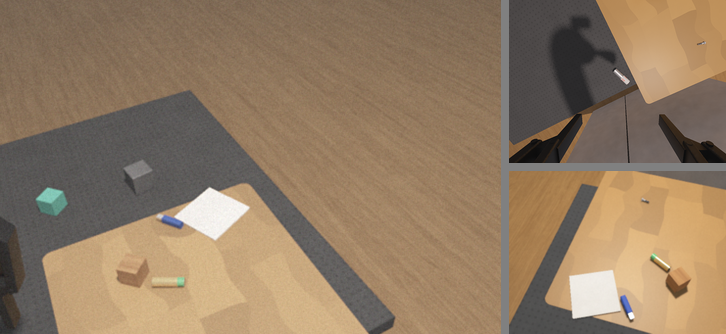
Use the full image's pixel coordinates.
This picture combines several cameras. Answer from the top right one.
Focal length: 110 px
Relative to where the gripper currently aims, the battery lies 0.4 cm right and 1.2 cm up.
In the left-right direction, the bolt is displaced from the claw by 26.5 cm right.
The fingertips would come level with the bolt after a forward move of 25.6 cm.
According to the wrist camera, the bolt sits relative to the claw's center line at 12.0 cm up.
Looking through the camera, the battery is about 37.9 cm away.
